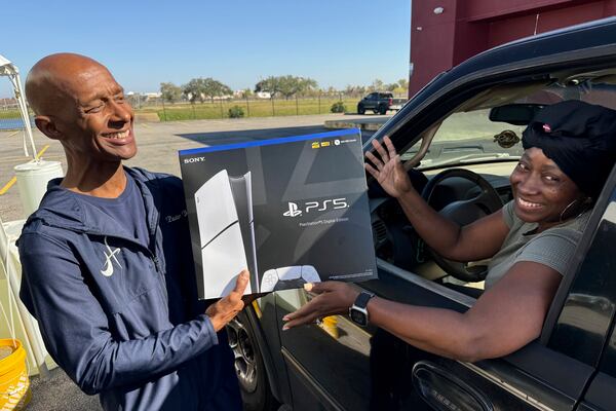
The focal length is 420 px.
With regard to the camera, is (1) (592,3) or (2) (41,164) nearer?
(2) (41,164)

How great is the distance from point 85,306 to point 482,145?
282cm

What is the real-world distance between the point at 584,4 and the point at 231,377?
43.8 ft

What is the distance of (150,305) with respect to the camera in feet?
4.12

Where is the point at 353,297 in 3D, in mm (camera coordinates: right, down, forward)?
(146, 293, 1341)

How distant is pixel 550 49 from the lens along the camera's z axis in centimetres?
116

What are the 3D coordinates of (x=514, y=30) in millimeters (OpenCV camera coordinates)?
(6386, -5404, 12961)

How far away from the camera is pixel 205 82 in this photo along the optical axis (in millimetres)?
71188

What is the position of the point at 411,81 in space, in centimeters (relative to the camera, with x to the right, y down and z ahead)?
(403, -483, 1641)

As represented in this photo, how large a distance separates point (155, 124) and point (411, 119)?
1248 inches

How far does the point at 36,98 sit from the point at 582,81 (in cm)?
169

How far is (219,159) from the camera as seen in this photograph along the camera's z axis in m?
1.32

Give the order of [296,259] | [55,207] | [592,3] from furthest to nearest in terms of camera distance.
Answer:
[592,3] → [296,259] → [55,207]

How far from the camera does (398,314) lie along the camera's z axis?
118 centimetres

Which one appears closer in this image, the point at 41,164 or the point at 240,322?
the point at 240,322

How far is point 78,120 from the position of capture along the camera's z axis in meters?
1.13

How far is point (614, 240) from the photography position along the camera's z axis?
93 cm

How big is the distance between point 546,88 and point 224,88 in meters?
76.1

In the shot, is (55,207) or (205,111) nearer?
(55,207)

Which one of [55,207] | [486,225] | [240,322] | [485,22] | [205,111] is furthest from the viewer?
[205,111]

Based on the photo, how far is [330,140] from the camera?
133 cm

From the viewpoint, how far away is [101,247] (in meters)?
1.16

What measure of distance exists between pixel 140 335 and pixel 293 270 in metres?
0.49
